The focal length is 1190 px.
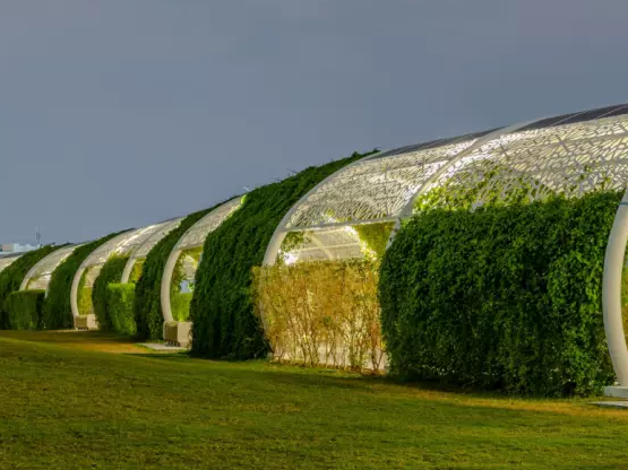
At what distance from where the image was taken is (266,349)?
1794cm

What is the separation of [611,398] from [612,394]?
3.0 inches

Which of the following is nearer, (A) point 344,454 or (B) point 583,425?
(A) point 344,454

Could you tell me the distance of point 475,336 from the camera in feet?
41.8

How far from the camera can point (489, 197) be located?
1366cm

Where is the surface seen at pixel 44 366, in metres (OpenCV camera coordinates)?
(-2.93, 1.43, 13.03)

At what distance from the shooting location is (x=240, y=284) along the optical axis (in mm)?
19144

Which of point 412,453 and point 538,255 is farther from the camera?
point 538,255

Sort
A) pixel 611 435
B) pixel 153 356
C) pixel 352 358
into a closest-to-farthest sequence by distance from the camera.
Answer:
1. pixel 611 435
2. pixel 352 358
3. pixel 153 356

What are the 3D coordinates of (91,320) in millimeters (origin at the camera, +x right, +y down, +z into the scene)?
(-6171, 2365, 33115)

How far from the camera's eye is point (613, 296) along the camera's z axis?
37.1 feet

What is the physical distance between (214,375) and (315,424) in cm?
436

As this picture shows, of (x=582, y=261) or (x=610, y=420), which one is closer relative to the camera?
(x=610, y=420)

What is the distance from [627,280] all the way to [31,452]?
274 inches

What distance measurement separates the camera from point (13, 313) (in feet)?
127

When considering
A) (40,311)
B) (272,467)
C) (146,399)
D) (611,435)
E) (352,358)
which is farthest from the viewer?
(40,311)

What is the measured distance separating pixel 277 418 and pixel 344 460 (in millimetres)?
2266

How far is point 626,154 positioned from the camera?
12.4 m

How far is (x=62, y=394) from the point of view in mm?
10690

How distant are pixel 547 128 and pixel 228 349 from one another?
6.51 m

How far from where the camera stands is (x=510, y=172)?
13745 millimetres

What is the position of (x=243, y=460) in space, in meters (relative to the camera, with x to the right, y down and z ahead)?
(-0.43, 1.40, 7.41)

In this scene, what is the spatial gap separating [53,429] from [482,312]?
5.43 metres
